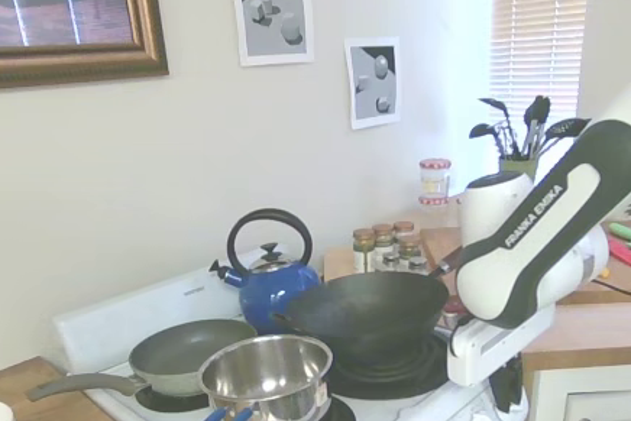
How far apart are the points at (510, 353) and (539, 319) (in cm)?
7.1
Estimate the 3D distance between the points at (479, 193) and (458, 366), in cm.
22.0
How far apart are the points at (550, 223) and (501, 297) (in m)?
0.095
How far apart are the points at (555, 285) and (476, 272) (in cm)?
8.1
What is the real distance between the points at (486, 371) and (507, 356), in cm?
4.3
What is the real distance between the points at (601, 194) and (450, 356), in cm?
31.9
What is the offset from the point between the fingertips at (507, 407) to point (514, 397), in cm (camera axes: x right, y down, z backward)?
0.5, -1.8, 1.6
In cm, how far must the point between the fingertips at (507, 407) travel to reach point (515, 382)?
4.6
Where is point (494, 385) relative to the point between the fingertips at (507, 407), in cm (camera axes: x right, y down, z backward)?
-2.6, -3.6, 2.3
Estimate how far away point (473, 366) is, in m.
0.724
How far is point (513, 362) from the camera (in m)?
0.793
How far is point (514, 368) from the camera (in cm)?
79.9
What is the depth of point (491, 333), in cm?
73.1
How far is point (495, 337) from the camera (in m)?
0.744
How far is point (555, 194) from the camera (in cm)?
49.6
